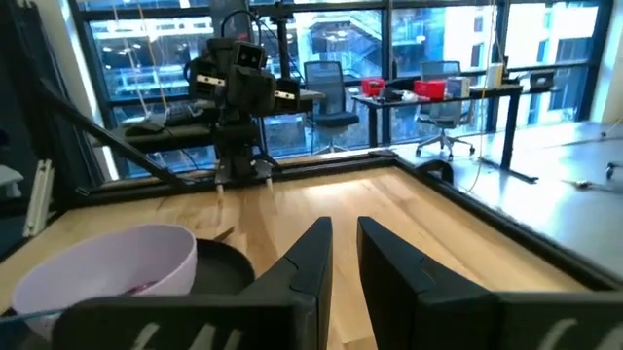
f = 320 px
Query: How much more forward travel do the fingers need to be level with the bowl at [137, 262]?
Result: Around 20.8 cm to go.
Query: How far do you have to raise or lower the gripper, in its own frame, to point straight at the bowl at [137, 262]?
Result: You'd move 16.6 cm down.
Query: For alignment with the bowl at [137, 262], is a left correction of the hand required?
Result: yes
